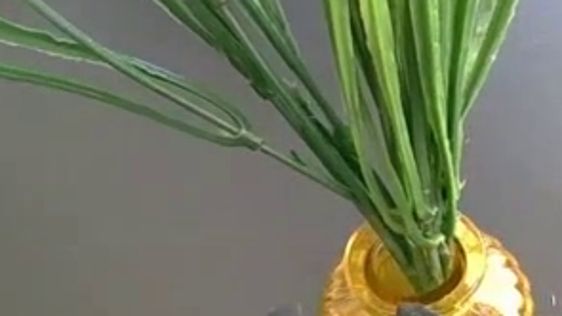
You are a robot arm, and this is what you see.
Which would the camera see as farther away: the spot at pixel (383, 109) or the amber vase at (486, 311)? amber vase at (486, 311)
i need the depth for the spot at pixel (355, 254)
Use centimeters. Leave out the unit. 16.1
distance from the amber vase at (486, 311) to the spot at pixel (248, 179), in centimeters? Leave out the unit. 19.3
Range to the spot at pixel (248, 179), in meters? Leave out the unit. 0.328
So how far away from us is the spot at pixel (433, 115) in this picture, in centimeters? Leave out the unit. 12.1
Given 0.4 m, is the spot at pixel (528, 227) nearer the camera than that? Yes
